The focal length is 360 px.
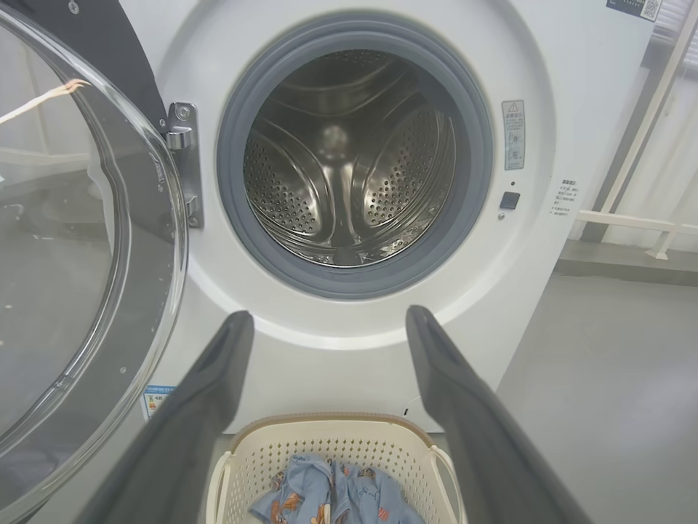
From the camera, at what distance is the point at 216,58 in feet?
1.058

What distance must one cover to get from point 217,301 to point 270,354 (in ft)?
0.350

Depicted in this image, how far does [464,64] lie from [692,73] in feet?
3.934

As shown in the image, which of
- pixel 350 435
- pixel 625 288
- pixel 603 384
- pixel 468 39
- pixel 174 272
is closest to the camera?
pixel 174 272

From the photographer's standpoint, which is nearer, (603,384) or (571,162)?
(571,162)

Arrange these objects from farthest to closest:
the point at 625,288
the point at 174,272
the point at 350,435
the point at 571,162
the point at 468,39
the point at 625,288, the point at 350,435, the point at 571,162, the point at 468,39, the point at 174,272

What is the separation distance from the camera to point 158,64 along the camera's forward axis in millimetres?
302

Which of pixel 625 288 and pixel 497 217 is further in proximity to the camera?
pixel 625 288

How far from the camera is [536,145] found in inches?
16.19

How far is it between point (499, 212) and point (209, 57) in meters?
0.364

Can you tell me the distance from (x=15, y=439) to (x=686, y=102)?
1.654m

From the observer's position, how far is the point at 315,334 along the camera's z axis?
49.9cm

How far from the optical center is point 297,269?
0.448 metres

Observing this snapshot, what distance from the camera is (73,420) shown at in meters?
0.262

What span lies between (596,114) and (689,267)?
130.0cm

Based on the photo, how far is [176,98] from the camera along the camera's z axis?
1.089 ft

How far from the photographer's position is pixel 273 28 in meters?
0.318

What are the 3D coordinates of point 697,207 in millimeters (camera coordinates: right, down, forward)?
(1205, -189, 1217)

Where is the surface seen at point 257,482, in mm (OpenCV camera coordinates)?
(-124, 298, 486)

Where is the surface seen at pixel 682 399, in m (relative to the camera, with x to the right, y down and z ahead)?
(0.749, 0.309, 0.799)

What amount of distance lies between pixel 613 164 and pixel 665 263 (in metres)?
0.418

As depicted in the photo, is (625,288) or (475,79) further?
(625,288)

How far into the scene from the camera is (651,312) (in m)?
1.129
